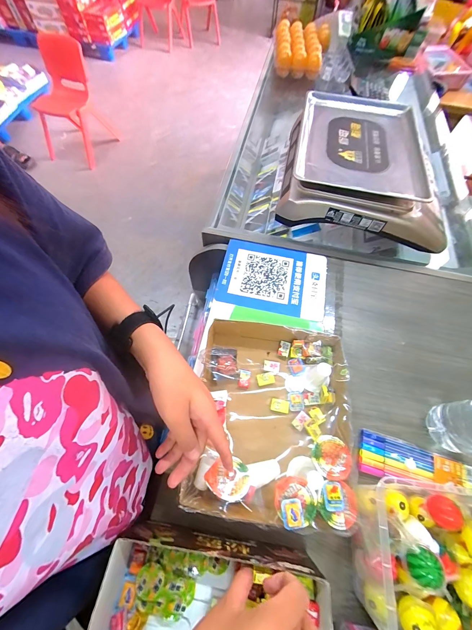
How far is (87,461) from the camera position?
204 mm

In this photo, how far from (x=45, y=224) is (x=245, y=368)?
302mm

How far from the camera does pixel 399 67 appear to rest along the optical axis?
1.015m

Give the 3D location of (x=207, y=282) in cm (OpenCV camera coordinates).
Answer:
(-7.3, -8.3, 64.6)

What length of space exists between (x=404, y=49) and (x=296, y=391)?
143.4 cm

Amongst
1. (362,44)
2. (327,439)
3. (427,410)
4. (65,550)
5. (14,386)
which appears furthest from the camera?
(362,44)

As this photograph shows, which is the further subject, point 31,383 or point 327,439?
point 327,439

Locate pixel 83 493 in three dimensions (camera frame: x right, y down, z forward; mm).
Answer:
(-123, 143, 205)

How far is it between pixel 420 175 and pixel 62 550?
2.324ft

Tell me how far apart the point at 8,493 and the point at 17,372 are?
0.233 feet

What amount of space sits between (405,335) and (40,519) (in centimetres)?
51.7

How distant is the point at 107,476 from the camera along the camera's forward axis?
9.09 inches

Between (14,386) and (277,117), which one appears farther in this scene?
(277,117)

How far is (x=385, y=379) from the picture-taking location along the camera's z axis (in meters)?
0.411

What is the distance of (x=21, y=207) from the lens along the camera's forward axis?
197mm

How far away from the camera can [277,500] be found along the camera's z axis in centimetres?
28.7

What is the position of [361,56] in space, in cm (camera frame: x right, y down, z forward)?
(52.9, -109.0, 107.6)

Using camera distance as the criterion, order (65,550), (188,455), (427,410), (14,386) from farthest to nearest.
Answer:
(427,410) > (188,455) > (65,550) > (14,386)

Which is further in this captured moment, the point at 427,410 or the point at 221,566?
the point at 427,410

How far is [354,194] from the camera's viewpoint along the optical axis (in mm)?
457

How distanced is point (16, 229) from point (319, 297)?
42.7 centimetres

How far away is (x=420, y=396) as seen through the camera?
400 mm

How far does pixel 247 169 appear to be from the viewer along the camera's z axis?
1.061m
